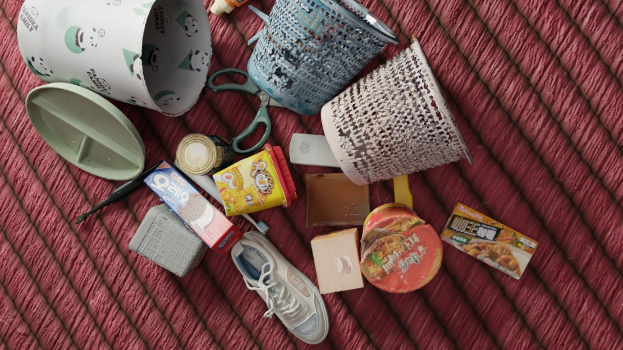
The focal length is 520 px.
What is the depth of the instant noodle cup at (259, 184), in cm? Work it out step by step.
Edges: (220, 195), (289, 171)
Physical size across the view ≈ 13.0 cm
Apparent size = √((289 − 220)² + (195 − 171)²) = 73 px
Distance = focal length × physical size / apparent size = 520 × 13.0 / 73 = 92.6 cm
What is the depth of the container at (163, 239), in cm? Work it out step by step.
Edges: (141, 222), (202, 258)
Physical size across the view ≈ 13.1 cm
Apparent size = √((202 − 141)² + (258 − 222)²) = 71 px
Distance = focal length × physical size / apparent size = 520 × 13.1 / 71 = 95.9 cm
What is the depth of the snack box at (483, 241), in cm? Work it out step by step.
Edges: (447, 220), (529, 261)
Physical size across the view ≈ 16.2 cm
Apparent size = √((529 − 447)² + (261 − 220)²) = 92 px
Distance = focal length × physical size / apparent size = 520 × 16.2 / 92 = 91.6 cm
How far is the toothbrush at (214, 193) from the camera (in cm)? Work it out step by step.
Edges: (176, 161), (265, 233)
Physical size across the view ≈ 21.7 cm
Apparent size = √((265 − 176)² + (233 − 161)²) = 114 px
Distance = focal length × physical size / apparent size = 520 × 21.7 / 114 = 99.0 cm
